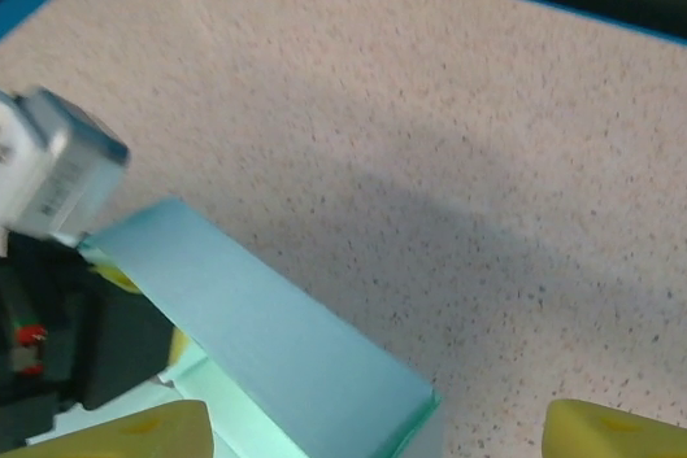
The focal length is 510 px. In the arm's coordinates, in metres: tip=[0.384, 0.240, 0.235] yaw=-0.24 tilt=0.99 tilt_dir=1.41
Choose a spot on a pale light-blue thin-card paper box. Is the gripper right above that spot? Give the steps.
Pale light-blue thin-card paper box: pixel (329, 428)
Going straight down, the gripper lands at: (396, 456)
Gap right in the picture ≈ -0.018 m
Gap up in the picture ≈ 0.007 m
Picture right, in the arm's axes = (cos(yaw), sin(yaw)) = (cos(-0.24), sin(-0.24)) = (0.971, -0.238)
Picture up, in the arm's axes = (-sin(yaw), cos(yaw)) = (0.238, 0.971)
Move = gap right × picture right + gap up × picture up = -0.018 × (0.971, -0.238) + 0.007 × (0.238, 0.971) = (-0.016, 0.011) m
Goal = tip + move = (0.384, 0.240) + (-0.016, 0.011) = (0.368, 0.251) m
Distance to move = √((-0.016)² + 0.011²) = 0.019 m
Lined up (within 0.02 m)? 0.019 < 0.02, so yes
